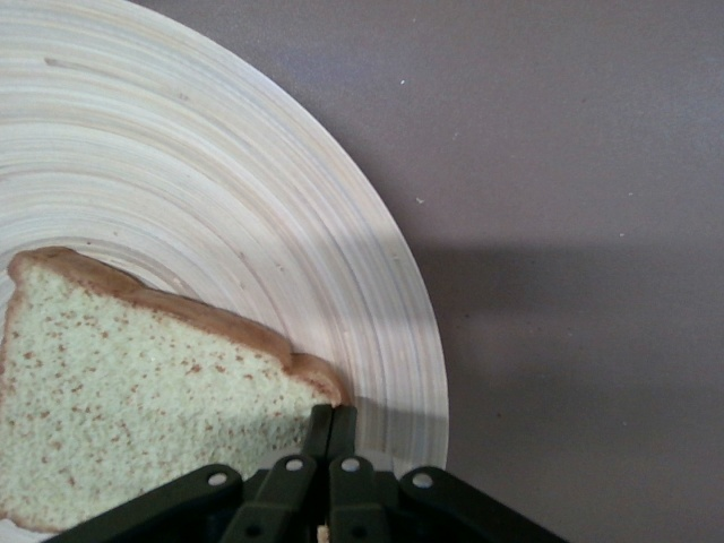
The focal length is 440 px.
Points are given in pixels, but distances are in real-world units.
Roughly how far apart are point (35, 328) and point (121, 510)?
0.099m

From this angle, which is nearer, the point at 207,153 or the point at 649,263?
the point at 207,153

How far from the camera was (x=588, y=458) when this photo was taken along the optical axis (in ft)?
0.661

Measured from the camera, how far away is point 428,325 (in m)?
0.152

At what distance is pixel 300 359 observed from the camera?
0.553 ft

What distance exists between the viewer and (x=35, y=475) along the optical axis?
17.2 cm

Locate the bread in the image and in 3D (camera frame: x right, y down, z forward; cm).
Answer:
(123,384), at (-9.1, 4.2, 16.4)

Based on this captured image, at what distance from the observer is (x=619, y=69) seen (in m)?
0.172

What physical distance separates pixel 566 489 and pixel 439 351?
0.113m

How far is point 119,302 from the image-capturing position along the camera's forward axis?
6.27 inches

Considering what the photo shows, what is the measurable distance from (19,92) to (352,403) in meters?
0.164

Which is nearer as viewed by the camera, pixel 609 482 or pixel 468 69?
pixel 468 69

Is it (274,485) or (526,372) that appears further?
(526,372)

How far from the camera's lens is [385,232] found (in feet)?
0.484

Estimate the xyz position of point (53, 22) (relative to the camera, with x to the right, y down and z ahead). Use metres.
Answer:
(-0.101, -0.081, 0.140)

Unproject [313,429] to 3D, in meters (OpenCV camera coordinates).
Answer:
(-0.016, 0.050, 0.140)

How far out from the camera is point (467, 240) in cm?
18.5

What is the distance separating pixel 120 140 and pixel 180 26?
1.89 inches

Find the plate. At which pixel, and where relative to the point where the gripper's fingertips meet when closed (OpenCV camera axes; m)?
(226, 182), offset (-0.039, -0.092, -0.006)
